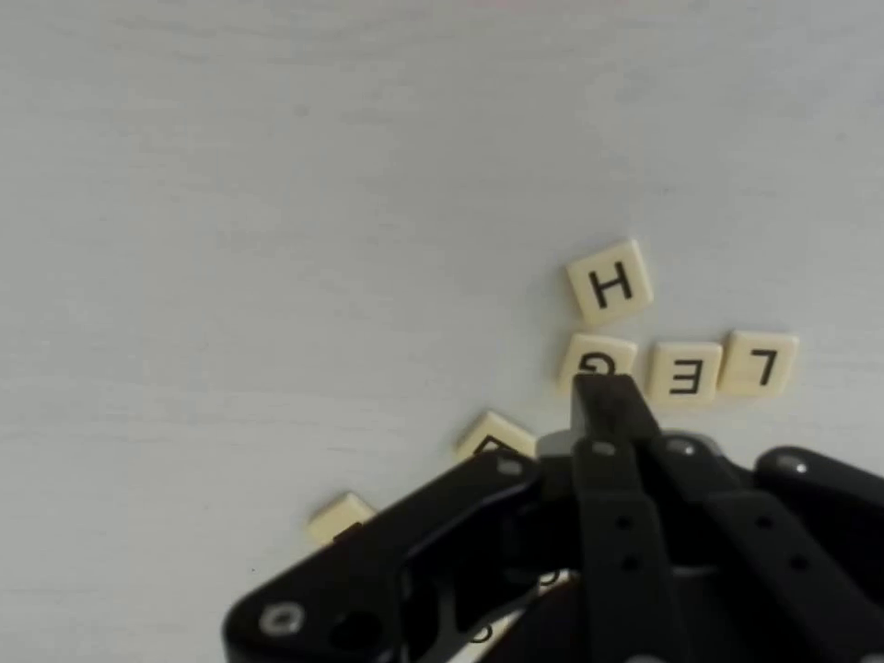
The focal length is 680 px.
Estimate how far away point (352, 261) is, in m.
0.173
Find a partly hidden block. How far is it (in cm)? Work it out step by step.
Location: (495, 434)
Edges: (462, 436), (529, 433)
Span in the image = sqrt((529 - 462)^2 + (436 - 433)^2) = 67 px
True span ≈ 2.0 cm
Distance = focal length * true span / span in the image = 680 * 2.0 / 67 = 20.3 cm
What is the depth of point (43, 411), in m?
0.190
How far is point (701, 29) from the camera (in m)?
0.152
